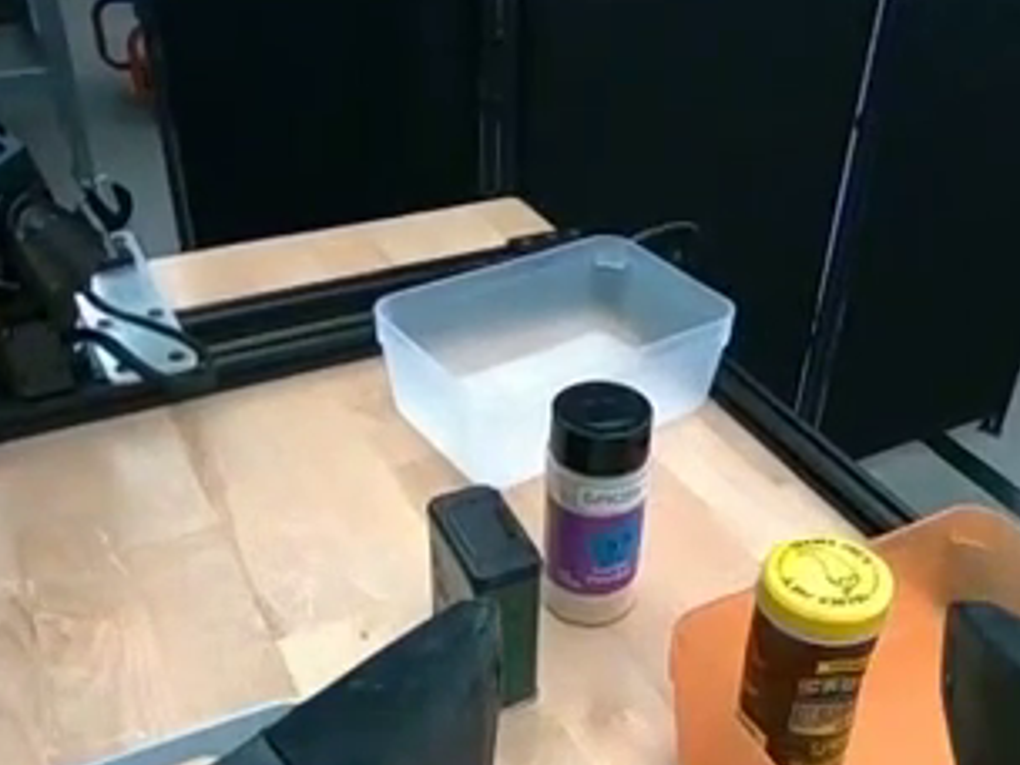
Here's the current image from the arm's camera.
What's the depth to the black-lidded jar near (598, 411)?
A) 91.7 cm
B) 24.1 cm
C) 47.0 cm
C

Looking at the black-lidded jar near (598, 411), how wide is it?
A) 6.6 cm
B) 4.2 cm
B

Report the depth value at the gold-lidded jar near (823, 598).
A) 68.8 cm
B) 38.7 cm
B

